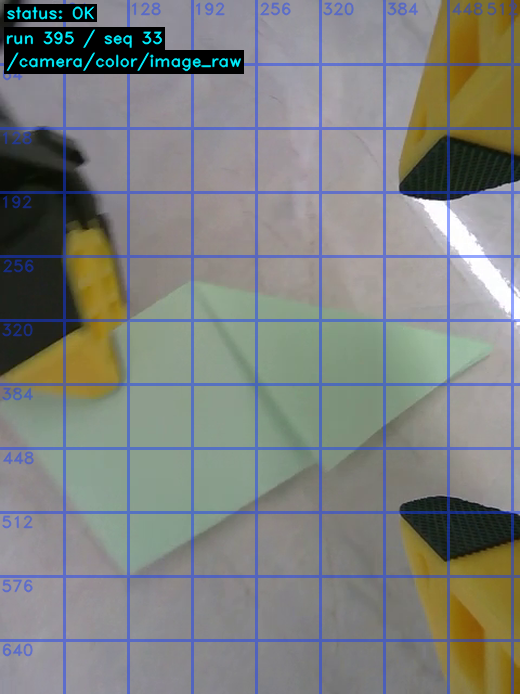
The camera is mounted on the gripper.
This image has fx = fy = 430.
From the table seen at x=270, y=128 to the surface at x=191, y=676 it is 28 cm.
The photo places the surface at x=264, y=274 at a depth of 22 cm.
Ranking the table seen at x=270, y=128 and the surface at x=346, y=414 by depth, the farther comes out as the table seen at x=270, y=128.
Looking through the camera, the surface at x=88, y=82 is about 28 cm away.
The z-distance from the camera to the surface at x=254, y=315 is 18 cm.
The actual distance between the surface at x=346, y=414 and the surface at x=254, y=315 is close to 6 cm.
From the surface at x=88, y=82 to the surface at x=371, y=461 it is 29 cm.
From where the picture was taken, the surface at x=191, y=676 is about 19 cm away.
